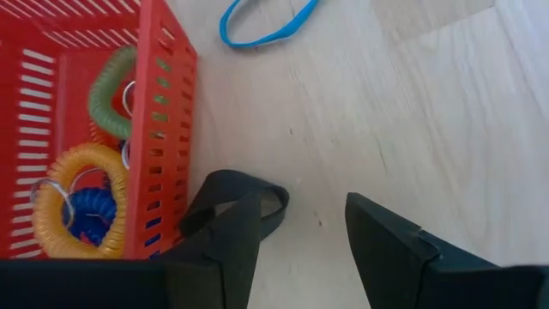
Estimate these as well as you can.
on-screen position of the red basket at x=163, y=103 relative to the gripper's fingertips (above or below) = Above
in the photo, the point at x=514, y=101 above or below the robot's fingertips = Above
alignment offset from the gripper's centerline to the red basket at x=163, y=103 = Left 0.055 m; up 0.038 m
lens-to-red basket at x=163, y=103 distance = 0.109 m
